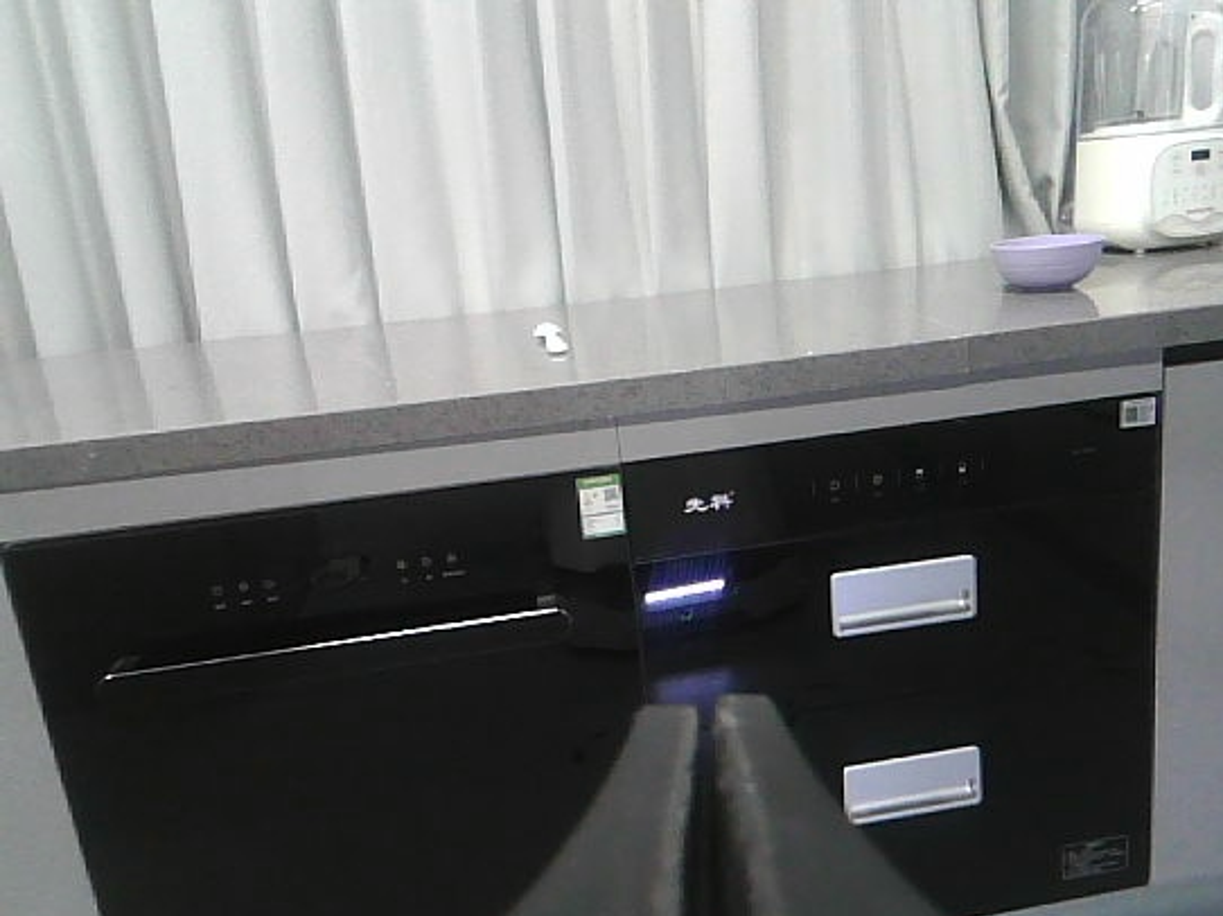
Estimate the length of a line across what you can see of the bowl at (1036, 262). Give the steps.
Actual size: about 12.0 cm
Edges: (997, 265), (1098, 259)
Apparent size = sqrt((1098 - 997)^2 + (265 - 259)^2) = 101 px
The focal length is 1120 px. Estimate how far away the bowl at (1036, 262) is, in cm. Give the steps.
Distance from the camera = focal length * actual size / apparent size = 1120 * 12.0 / 101 = 133.1 cm
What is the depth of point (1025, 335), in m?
1.163
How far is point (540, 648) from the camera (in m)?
1.158
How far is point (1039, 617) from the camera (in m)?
1.251
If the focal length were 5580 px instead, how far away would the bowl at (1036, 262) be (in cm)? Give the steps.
Distance from the camera = focal length * actual size / apparent size = 5580 * 12.0 / 101 = 663.0 cm
